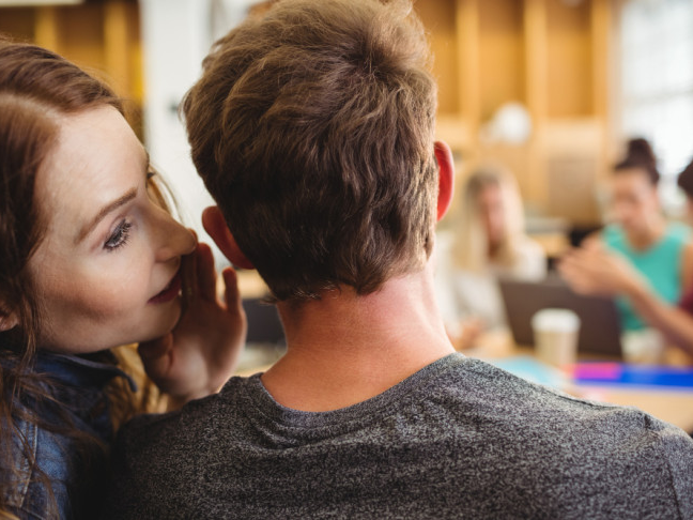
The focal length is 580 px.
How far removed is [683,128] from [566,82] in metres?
1.73

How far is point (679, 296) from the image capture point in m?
2.87

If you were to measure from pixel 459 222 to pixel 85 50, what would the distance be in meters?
5.81

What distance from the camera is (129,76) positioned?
7066 mm

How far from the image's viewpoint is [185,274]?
39.5 inches

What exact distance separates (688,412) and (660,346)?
0.61 meters

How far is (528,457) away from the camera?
1.97ft

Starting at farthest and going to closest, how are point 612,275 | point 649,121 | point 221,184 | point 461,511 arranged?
1. point 649,121
2. point 612,275
3. point 221,184
4. point 461,511

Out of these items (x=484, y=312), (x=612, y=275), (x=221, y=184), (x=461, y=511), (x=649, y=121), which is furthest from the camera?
(x=649, y=121)

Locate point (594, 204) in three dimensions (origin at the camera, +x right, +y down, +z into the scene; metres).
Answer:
(3.01, -0.67, 7.12)

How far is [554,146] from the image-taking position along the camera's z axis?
7341mm

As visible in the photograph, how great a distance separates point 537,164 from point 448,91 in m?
1.52

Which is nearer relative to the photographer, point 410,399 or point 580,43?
point 410,399

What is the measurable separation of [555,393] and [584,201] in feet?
23.1

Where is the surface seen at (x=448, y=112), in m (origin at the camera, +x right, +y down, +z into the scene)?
(1.36, -1.95, 7.76)

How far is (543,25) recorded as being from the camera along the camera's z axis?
748 cm

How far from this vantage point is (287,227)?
72 centimetres

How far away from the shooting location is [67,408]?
34.4 inches

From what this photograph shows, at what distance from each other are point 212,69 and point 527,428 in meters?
0.58

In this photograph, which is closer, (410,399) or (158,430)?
(410,399)

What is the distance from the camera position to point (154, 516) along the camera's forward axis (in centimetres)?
73

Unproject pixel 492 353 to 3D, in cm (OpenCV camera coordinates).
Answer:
(60, 38, 240)
